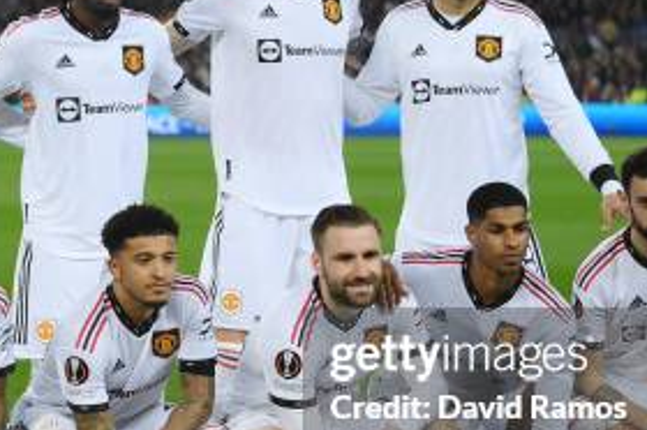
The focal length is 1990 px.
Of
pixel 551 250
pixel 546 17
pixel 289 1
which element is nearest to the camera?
pixel 289 1

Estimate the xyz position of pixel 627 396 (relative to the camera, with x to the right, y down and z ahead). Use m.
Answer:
(1.12, 0.67, 7.45)

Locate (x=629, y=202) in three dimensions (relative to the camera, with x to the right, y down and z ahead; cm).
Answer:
(110, -5, 729)

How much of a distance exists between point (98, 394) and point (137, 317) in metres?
0.32

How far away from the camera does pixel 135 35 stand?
7.82 metres

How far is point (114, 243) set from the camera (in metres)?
6.65

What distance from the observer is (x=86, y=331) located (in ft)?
21.8

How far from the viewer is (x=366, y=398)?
7.15m

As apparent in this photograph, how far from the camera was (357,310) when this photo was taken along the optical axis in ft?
22.7

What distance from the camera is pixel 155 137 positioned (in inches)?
1307

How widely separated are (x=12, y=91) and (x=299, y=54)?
1152 mm

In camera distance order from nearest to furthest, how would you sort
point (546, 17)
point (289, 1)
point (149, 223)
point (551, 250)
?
point (149, 223), point (289, 1), point (551, 250), point (546, 17)

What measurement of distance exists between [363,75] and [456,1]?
19.7 inches

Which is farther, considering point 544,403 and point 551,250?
point 551,250

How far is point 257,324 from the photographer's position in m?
7.15

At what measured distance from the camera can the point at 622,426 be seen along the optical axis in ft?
23.4

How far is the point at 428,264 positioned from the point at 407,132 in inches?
34.7

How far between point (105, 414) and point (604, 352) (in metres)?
1.96

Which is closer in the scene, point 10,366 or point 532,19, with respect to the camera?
point 10,366

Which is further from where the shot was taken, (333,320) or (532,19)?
(532,19)

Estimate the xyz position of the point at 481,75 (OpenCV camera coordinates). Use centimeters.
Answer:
(62, -55, 790)

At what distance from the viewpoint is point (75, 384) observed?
6608 mm

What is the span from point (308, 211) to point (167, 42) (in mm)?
881
